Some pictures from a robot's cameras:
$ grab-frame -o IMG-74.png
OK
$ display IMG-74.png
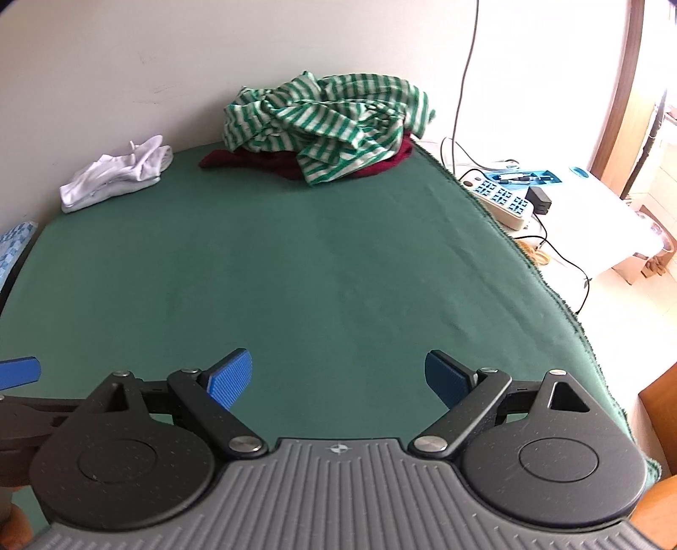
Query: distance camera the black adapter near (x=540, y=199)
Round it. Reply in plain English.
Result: Seen from the camera, the black adapter near (x=540, y=199) lies at a depth of 0.58 metres.
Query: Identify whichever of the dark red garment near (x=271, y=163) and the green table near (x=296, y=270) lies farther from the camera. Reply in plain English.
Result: As for the dark red garment near (x=271, y=163) and the green table near (x=296, y=270), the farther away is the dark red garment.
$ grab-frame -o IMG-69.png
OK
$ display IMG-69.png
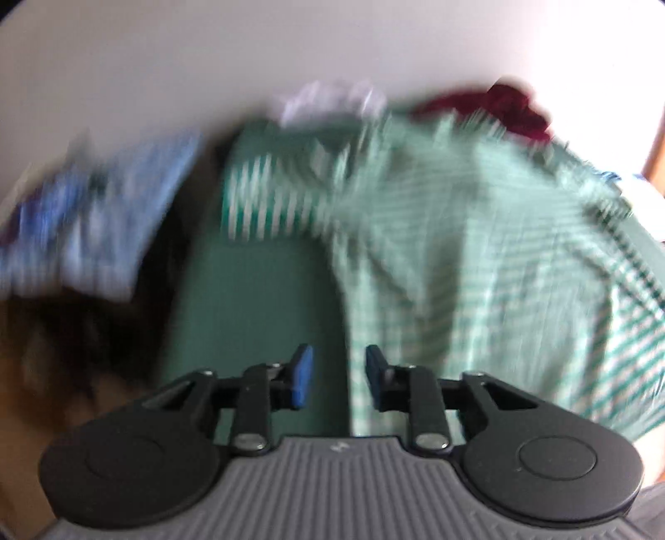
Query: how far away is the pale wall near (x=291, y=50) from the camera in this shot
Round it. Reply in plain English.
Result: From the viewpoint of this photo, the pale wall near (x=291, y=50) is 0.59 metres away.
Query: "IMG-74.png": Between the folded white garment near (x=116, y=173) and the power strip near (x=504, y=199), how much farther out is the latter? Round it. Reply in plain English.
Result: The range offset of the power strip near (x=504, y=199) beyond the folded white garment near (x=116, y=173) is 0.14 metres.
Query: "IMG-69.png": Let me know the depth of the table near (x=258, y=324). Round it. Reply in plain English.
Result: Seen from the camera, the table near (x=258, y=324) lies at a depth of 0.28 metres.
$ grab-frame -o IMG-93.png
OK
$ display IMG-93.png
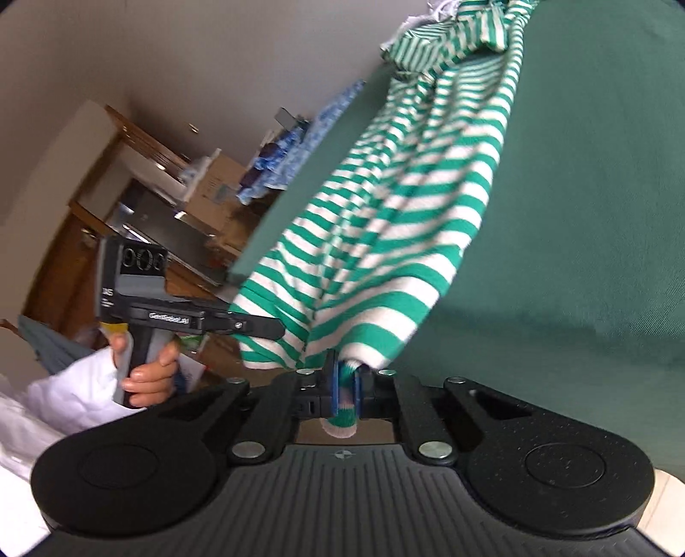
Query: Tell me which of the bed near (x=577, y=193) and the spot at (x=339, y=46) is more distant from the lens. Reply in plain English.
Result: Comparing the bed near (x=577, y=193) with the spot at (x=339, y=46), the object at greater depth is the spot at (x=339, y=46).
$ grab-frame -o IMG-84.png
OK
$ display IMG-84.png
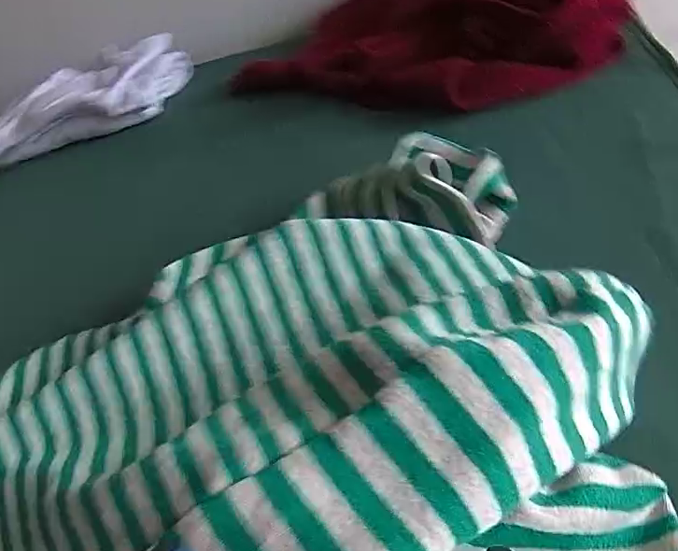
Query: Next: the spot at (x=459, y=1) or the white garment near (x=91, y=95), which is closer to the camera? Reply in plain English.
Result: Weighing the spot at (x=459, y=1) against the white garment near (x=91, y=95) for camera distance, the nearer is the spot at (x=459, y=1).
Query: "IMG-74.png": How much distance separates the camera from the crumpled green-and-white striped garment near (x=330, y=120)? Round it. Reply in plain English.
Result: Looking through the camera, the crumpled green-and-white striped garment near (x=330, y=120) is about 0.44 metres away.
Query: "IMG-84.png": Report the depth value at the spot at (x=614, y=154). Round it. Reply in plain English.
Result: Measured from the camera, the spot at (x=614, y=154) is 0.43 metres away.
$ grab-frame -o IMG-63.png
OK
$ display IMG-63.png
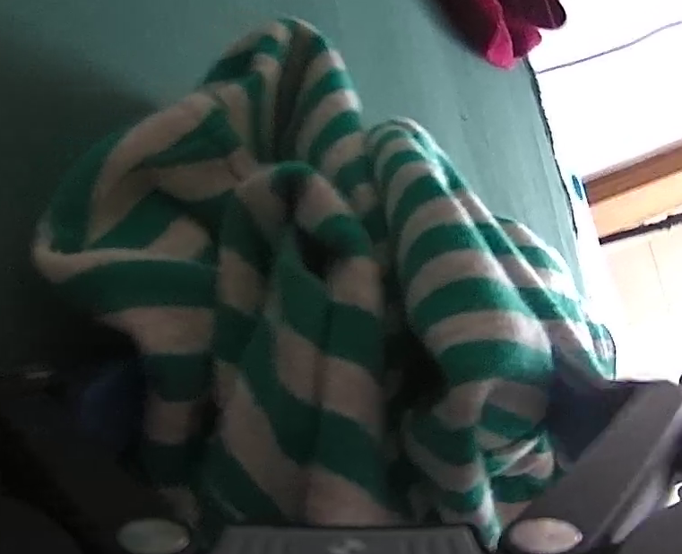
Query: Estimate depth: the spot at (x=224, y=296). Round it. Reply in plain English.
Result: The spot at (x=224, y=296) sits 0.13 metres from the camera.
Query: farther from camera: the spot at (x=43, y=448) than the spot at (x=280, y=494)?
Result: no
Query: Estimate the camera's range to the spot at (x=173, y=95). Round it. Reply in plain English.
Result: The image puts the spot at (x=173, y=95) at a depth of 0.21 metres.
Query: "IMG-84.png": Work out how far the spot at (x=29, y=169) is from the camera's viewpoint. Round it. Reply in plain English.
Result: Relative to the camera, the spot at (x=29, y=169) sits at a depth of 0.71 metres.
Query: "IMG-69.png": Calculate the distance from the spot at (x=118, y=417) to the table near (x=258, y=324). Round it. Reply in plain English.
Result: The actual distance between the spot at (x=118, y=417) and the table near (x=258, y=324) is close to 0.23 metres.
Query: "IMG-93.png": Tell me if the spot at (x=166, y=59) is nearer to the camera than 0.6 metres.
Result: no
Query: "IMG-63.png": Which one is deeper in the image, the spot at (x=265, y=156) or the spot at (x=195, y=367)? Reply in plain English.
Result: Of the spot at (x=195, y=367) and the spot at (x=265, y=156), the one sitting further away is the spot at (x=265, y=156).
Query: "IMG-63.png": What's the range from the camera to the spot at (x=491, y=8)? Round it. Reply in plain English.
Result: The image puts the spot at (x=491, y=8) at a depth of 0.48 metres.
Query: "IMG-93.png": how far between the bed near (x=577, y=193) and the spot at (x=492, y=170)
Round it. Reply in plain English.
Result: The bed near (x=577, y=193) and the spot at (x=492, y=170) are 0.07 metres apart.
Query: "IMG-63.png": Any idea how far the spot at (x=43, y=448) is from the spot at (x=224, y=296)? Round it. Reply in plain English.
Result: Measured point to point, the spot at (x=43, y=448) and the spot at (x=224, y=296) are 0.06 metres apart.
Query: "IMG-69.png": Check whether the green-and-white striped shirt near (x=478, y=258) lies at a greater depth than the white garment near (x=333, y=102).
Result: no
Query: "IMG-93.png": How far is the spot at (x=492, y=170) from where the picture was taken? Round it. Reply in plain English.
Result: The distance between the lens and the spot at (x=492, y=170) is 0.19 metres.
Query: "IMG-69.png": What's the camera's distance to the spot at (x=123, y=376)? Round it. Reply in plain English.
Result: Measured from the camera, the spot at (x=123, y=376) is 0.83 metres away.
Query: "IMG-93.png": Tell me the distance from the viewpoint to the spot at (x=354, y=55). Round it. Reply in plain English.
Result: The camera sees the spot at (x=354, y=55) at a depth of 0.84 metres.
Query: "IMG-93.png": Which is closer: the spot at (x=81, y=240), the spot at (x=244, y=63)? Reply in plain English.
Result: Measured from the camera, the closer of the spot at (x=81, y=240) and the spot at (x=244, y=63) is the spot at (x=244, y=63).
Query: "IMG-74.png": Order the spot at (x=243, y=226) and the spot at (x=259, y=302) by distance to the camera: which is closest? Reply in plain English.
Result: In the depth comparison of the spot at (x=243, y=226) and the spot at (x=259, y=302), the closer one is the spot at (x=259, y=302).
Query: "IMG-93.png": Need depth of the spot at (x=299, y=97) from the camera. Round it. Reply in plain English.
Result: The distance from the camera to the spot at (x=299, y=97) is 1.12 metres.
